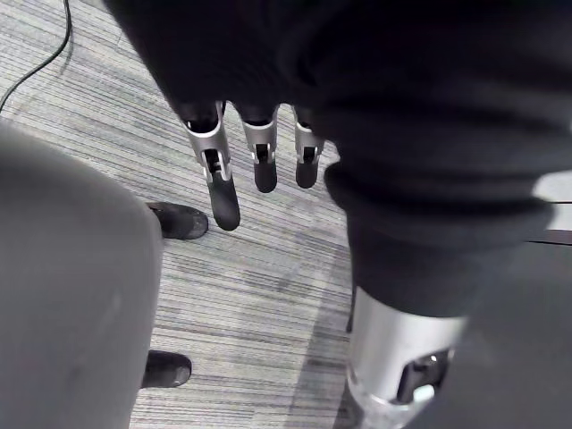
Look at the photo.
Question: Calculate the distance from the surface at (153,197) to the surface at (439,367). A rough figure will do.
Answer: 22 in

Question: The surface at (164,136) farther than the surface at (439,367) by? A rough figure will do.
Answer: 18 in

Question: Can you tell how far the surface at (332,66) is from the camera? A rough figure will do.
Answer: 2 in

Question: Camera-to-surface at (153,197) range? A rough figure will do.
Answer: 20 in

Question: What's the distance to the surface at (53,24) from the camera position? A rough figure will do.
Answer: 18 in

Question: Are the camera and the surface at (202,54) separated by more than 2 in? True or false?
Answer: true

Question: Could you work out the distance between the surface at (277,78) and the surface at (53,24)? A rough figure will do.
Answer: 25 in

